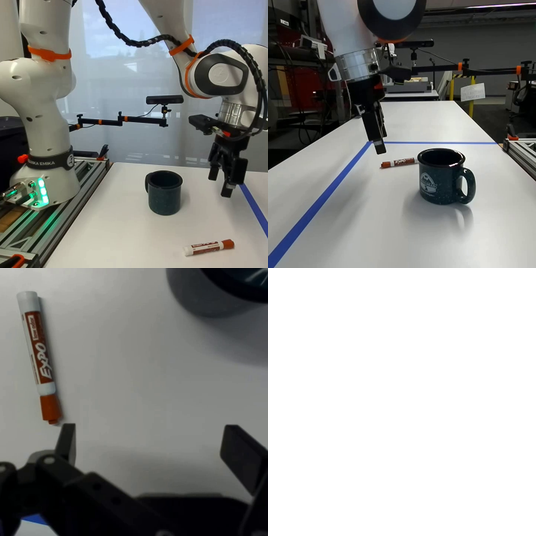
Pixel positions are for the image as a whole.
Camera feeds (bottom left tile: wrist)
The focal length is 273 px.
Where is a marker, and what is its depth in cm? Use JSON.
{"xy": [37, 353], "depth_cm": 24.3}
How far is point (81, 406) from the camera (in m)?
0.26
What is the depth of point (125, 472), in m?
0.27
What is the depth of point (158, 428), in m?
0.26
